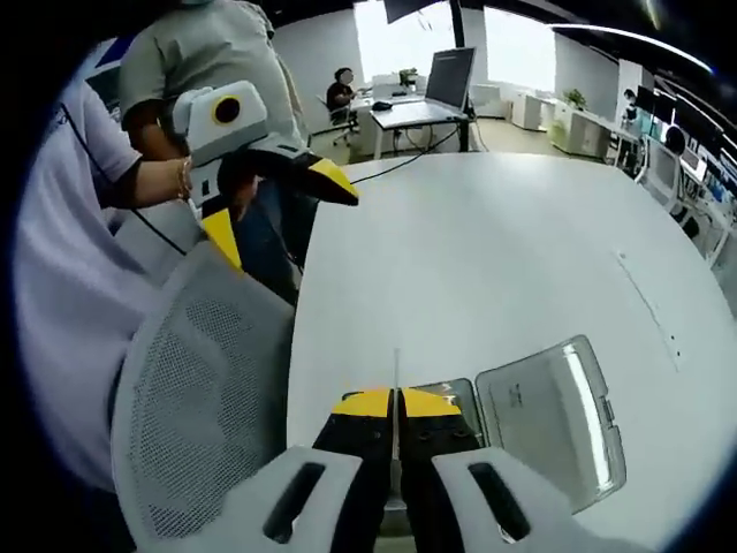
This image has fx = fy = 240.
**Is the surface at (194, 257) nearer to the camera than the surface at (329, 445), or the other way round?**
surface at (329, 445)

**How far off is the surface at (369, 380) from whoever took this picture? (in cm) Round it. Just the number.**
25

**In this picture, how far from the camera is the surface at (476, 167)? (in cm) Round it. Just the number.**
56

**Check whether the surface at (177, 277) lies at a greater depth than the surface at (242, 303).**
No

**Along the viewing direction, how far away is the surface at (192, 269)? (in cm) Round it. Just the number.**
21

